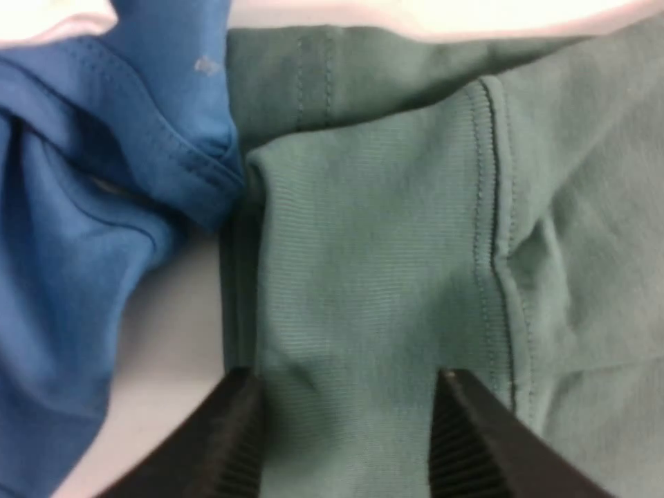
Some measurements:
camera-to-spot at pixel (212,22) distance: 12.0 cm
which farther the spot at pixel (487,94) vs the spot at pixel (88,404): The spot at pixel (487,94)
camera depth of the spot at pixel (176,453): 8.4 cm
the spot at pixel (514,55) depth from viewpoint: 15.8 cm
the spot at pixel (413,130) camera distance: 14.1 cm
camera range to the spot at pixel (648,281): 15.8 cm
